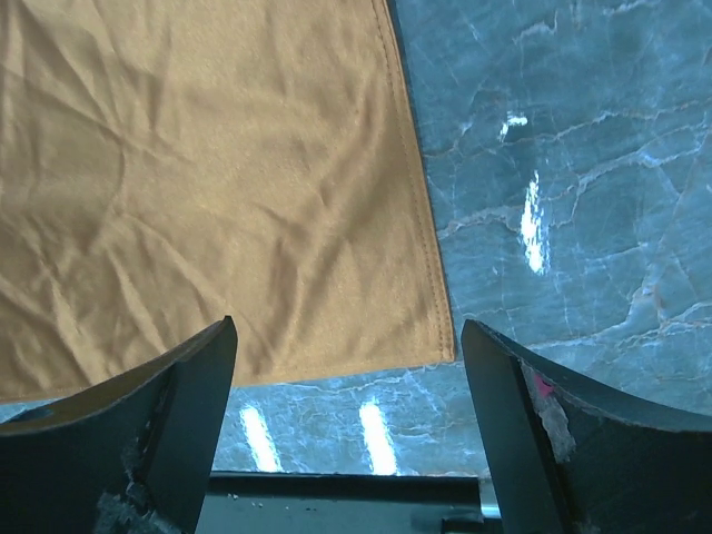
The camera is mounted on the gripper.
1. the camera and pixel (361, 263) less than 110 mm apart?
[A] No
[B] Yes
[A]
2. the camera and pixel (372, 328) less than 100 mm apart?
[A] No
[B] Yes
[A]
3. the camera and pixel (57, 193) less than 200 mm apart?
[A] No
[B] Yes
[A]
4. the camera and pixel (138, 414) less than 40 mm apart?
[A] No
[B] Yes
[A]
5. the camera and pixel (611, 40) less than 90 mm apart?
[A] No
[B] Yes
[A]
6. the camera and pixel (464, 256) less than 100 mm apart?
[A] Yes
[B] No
[B]
